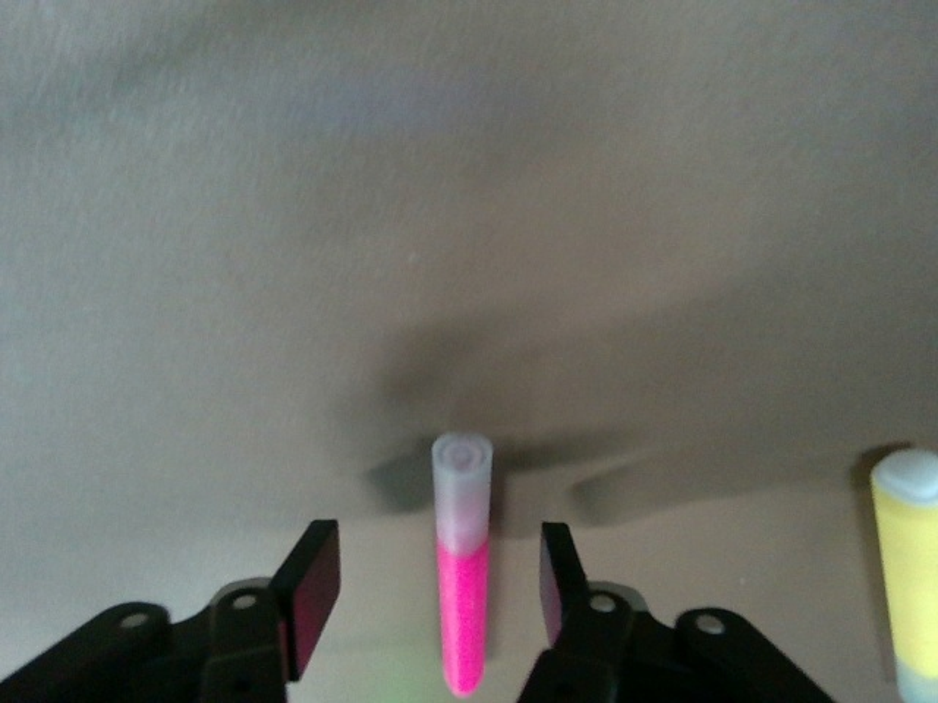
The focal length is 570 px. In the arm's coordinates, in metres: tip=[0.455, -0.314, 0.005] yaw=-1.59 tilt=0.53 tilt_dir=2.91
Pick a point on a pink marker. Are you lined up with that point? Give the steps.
Pink marker: at (463, 586)
Where the gripper would land: (439, 562)
Gap right in the image ≈ 0.007 m
Gap up in the image ≈ -0.011 m
Image right, in the arm's axes = (cos(yaw), sin(yaw)) = (cos(-1.59), sin(-1.59)) = (-0.019, -1.000)
Image up, in the arm's axes = (-sin(yaw), cos(yaw)) = (1.000, -0.019)
Move = gap right · image right + gap up · image up = 0.007 · (-0.019, -1.000) + (-0.011) · (1.000, -0.019) = (-0.011, -0.007) m
New position = tip + move = (0.455, -0.314) + (-0.011, -0.007) = (0.444, -0.321) m
Length of the move = √((-0.011)² + (-0.007)²) = 0.013 m
Lined up (within 0.02 m)? 0.013 < 0.02, so yes
